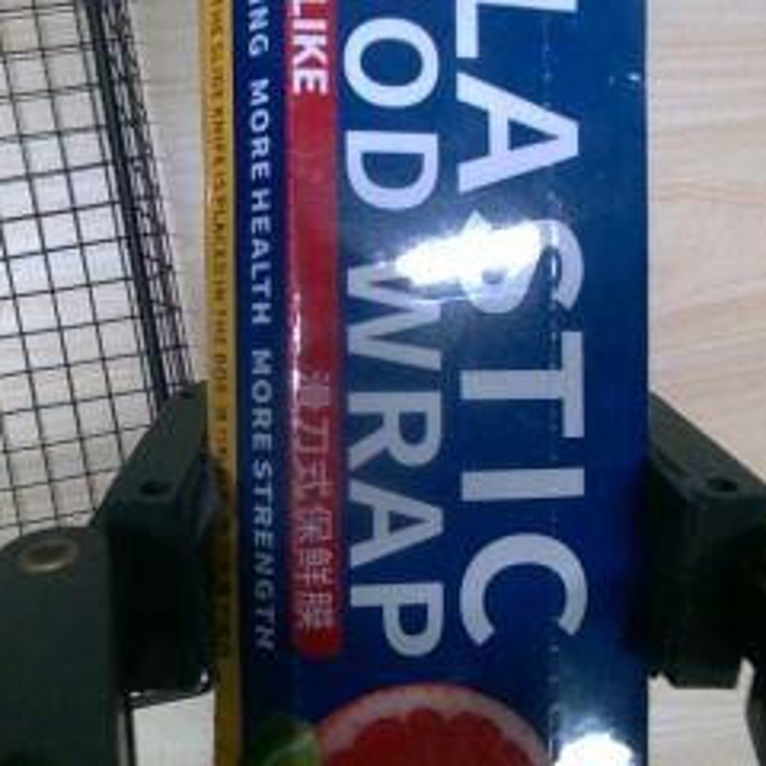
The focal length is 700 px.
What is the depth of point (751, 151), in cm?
25.6
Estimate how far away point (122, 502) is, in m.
0.07
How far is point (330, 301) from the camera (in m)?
0.07
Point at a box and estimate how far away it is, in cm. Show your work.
Position in the image: (429, 129)
Edge pixels: (212, 383), (643, 379)
Size in the image = √((643 − 212)² + (383 − 379)²) = 431 px
Real size ≈ 4.8 cm
Distance = focal length × real size / size in the image = 700 × 4.8 / 431 = 7.8 cm
